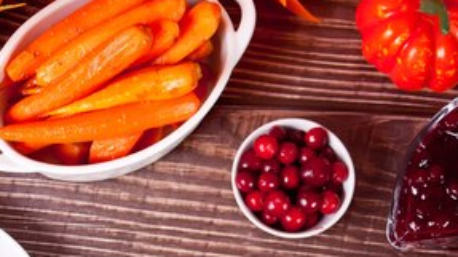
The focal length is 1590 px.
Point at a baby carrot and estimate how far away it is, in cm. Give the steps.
Pixel: (102, 123)
Edges: (3, 138), (198, 107)
Apparent size = sqrt((198 - 3)^2 + (138 - 107)^2) = 197 px
Actual size: about 11.1 cm
Distance from the camera = focal length * actual size / apparent size = 1590 * 11.1 / 197 = 89.6 cm
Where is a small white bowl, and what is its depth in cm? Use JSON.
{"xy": [58, 11], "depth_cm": 90.4}
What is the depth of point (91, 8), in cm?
89.9
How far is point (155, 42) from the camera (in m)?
0.896
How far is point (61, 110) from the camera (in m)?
0.898
